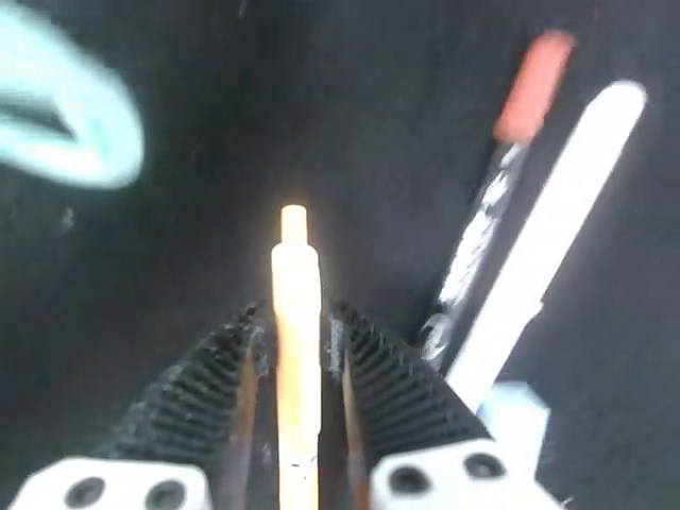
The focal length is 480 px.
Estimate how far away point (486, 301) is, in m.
0.141
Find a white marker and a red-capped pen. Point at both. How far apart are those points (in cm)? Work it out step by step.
White marker: at (553, 228), depth ~ 13.3 cm
Red-capped pen: at (527, 90), depth ~ 12.4 cm
Gap across the image ~ 3.7 cm
Depth gap = 13.3 - 12.4 = 0.9 cm
Distance = sqrt(gap across the image**2 + depth gap**2) = sqrt(3.7**2 + 0.9**2) = 3.8 cm
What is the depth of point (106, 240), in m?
0.130
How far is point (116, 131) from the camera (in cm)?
12.3
